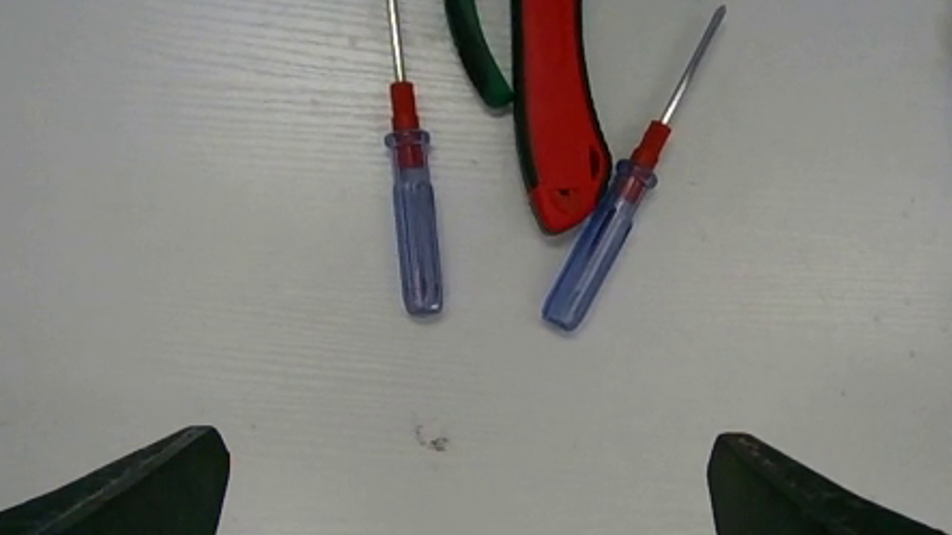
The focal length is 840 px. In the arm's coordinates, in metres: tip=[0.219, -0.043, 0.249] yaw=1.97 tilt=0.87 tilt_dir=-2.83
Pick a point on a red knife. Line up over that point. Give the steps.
Red knife: pixel (549, 61)
Going straight down, the gripper lands at: (430, 381)
Offset right in the picture ≈ 0.051 m
Offset up in the picture ≈ 0.140 m
Picture right, in the arm's axes = (cos(yaw), sin(yaw)) = (cos(1.97), sin(1.97)) = (-0.389, 0.921)
Picture up, in the arm's axes = (-sin(yaw), cos(yaw)) = (-0.921, -0.389)
Move = offset right · picture right + offset up · picture up = 0.051 · (-0.389, 0.921) + 0.140 · (-0.921, -0.389) = (-0.149, -0.007) m
Target = tip + move = (0.219, -0.043) + (-0.149, -0.007) = (0.070, -0.050) m
Distance to move = √((-0.149)² + (-0.007)²) = 0.149 m
Lined up to begin with (within 0.02 m)? 0.149 ≥ 0.02, so no
